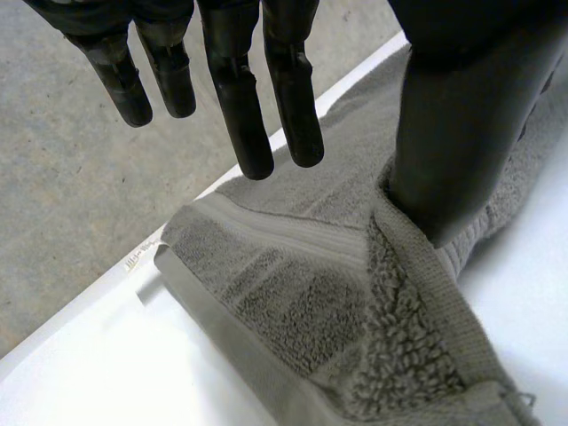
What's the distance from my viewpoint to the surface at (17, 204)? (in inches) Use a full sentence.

The z-distance from the camera to the surface at (17, 204) is 20.0 inches.

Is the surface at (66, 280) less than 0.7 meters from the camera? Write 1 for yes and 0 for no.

1

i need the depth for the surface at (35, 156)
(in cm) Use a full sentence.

Relative to the camera, the surface at (35, 156) sits at a depth of 51.6 centimeters.

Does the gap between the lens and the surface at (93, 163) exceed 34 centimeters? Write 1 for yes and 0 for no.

1

